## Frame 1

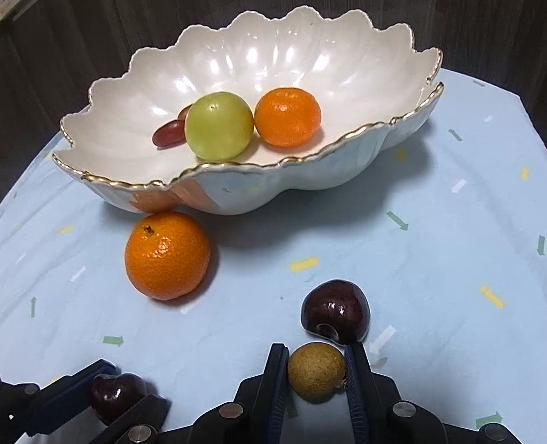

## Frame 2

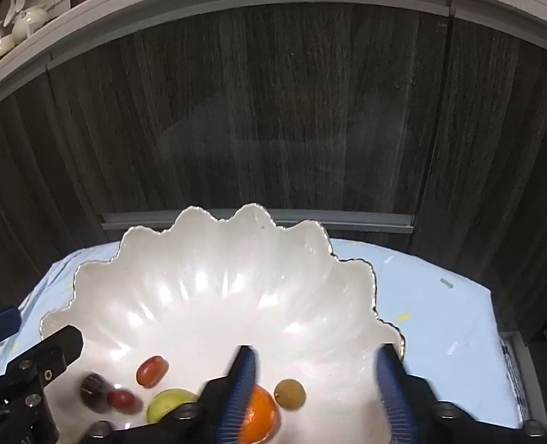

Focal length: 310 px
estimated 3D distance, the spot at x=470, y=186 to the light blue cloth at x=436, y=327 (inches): 10.7
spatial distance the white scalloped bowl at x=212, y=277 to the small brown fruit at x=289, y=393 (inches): 5.3
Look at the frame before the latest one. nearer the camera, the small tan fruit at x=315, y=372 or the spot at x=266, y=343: small tan fruit at x=315, y=372
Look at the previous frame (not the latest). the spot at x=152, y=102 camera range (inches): 10.8
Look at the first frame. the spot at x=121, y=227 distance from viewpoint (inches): 7.9
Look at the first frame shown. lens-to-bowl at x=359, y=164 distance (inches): 5.5
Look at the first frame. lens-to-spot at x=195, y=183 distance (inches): 4.7
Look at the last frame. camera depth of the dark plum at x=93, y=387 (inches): 7.5
